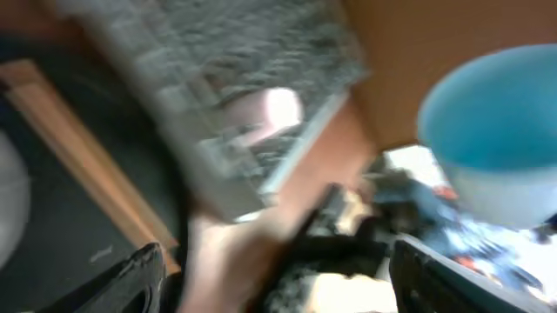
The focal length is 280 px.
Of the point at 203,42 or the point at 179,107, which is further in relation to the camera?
the point at 203,42

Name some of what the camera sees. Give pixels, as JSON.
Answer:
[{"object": "cup", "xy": [492, 140]}]

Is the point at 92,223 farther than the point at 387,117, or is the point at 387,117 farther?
the point at 387,117

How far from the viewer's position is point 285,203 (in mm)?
513

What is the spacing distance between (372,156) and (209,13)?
0.618 metres

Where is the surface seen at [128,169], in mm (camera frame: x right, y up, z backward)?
(-172, -14, -321)

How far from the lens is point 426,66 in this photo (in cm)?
70.4

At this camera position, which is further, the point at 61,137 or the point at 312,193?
the point at 312,193

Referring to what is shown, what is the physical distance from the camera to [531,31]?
574 mm

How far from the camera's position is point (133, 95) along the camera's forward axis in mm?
330

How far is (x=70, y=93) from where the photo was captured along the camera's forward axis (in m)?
0.295

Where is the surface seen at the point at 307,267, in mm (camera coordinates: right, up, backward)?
(48, -183, -470)

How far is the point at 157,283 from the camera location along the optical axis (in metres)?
0.091

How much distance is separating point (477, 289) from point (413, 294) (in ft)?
0.075

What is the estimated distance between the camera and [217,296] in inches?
14.59

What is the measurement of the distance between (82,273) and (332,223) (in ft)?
1.351

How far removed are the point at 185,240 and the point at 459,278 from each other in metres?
0.330

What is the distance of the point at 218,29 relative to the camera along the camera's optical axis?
1.525ft
